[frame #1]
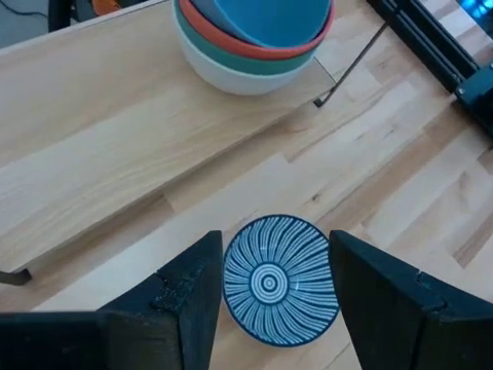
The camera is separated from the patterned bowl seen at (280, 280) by 0.36 m.
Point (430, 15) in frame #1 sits 0.57 m from the camera.
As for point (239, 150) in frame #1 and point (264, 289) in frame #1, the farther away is point (239, 150) in frame #1.
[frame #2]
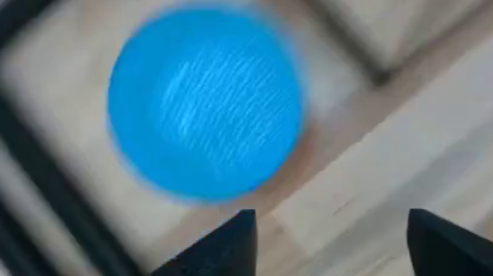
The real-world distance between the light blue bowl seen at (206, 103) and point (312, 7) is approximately 0.10 m.
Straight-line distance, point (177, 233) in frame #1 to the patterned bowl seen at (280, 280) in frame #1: 0.12 m.
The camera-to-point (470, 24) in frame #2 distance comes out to 0.27 m.
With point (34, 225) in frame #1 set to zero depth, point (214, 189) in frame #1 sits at 0.10 m.
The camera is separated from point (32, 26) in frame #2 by 0.34 m.
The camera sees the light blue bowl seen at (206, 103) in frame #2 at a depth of 0.26 m.
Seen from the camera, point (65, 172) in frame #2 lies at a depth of 0.33 m.
